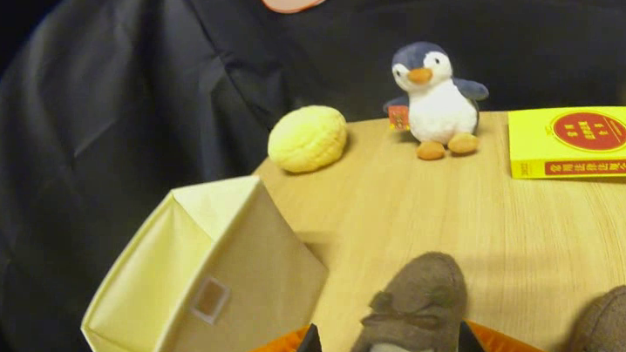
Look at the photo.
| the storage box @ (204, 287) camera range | 7.5 in. |
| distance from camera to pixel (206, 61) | 34.5 in. |
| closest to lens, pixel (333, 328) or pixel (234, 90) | Pixel (333, 328). |
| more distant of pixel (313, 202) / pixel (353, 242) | Pixel (313, 202). |
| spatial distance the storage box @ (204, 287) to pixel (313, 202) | 12.4 in. |
